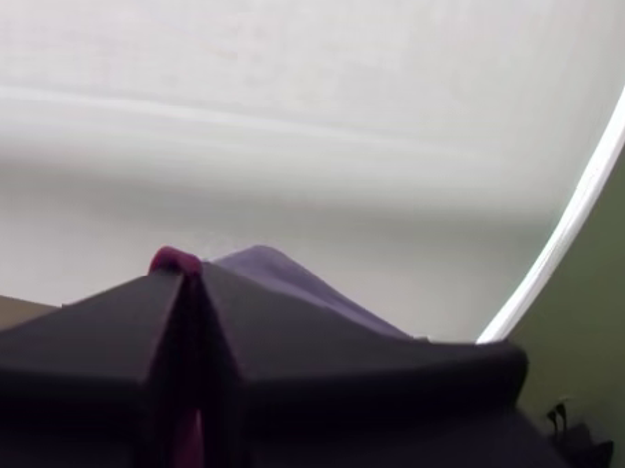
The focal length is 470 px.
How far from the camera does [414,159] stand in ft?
1.763

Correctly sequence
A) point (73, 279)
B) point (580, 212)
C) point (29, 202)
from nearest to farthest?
1. point (29, 202)
2. point (73, 279)
3. point (580, 212)

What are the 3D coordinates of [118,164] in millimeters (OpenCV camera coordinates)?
(-198, -70, 453)

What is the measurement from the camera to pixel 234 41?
1.339 ft

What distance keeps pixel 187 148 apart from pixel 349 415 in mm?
451

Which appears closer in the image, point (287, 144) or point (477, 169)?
point (287, 144)

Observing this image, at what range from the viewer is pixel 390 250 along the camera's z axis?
24.16 inches

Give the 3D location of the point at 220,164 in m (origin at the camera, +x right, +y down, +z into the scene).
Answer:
(-0.096, -0.073, 0.481)

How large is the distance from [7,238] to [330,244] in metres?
0.389

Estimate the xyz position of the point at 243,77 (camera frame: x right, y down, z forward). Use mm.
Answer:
(-63, -150, 431)

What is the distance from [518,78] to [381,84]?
185 millimetres

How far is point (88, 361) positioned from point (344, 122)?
46.5 centimetres

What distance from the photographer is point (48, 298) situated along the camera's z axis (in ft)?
1.736

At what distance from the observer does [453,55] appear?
469mm

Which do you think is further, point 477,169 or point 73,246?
point 477,169

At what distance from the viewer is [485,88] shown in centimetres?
50.4

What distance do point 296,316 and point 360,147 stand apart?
45.9cm

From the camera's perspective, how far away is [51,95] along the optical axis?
15.46 inches

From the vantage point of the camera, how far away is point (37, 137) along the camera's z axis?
1.356 ft

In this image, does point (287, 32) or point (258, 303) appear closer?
point (258, 303)

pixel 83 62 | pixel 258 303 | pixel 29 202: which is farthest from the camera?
pixel 29 202

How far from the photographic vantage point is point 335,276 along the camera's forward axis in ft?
2.020

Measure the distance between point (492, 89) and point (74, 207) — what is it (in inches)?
19.45
